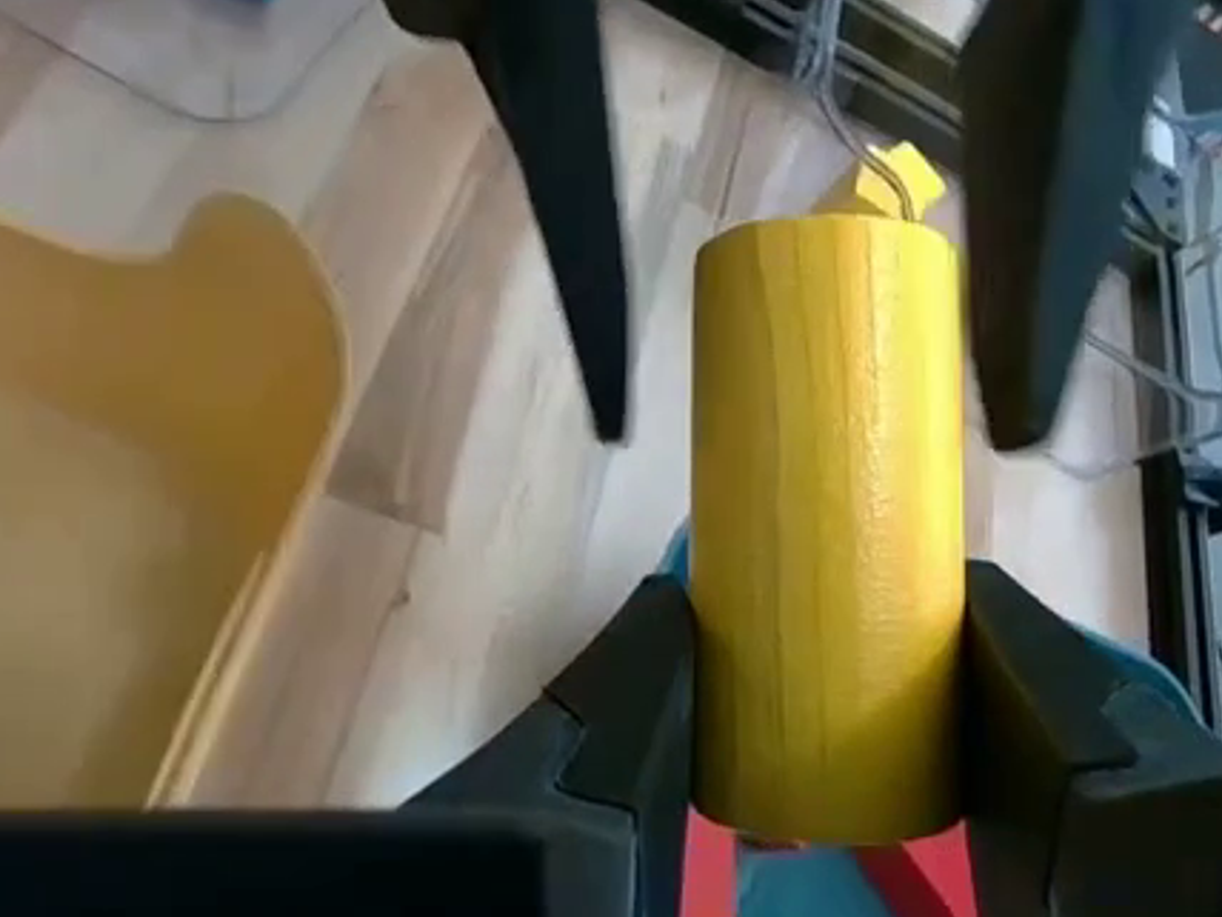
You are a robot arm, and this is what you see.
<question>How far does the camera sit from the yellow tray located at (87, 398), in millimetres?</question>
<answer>260 millimetres</answer>
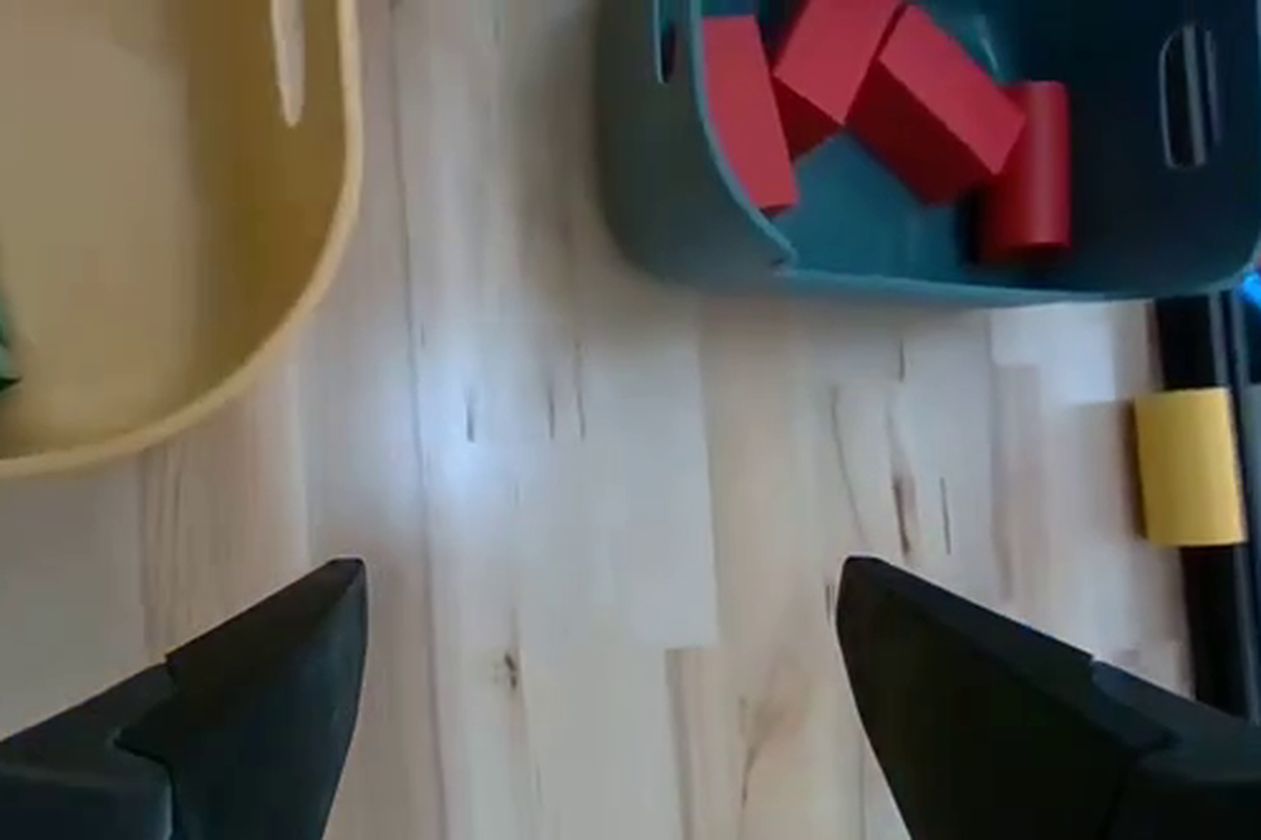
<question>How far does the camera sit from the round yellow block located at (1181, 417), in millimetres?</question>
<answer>322 millimetres</answer>
